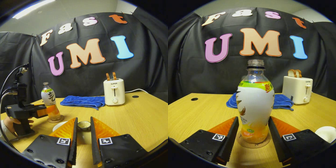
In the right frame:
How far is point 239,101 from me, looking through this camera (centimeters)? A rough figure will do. 10 centimeters.
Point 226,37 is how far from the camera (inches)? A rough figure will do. 19 inches.
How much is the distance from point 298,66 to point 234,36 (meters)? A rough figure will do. 0.65 meters.
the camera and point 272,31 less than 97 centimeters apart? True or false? True.
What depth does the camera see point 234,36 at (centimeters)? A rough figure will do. 49 centimeters.
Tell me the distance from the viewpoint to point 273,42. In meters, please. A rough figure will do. 0.53 meters.
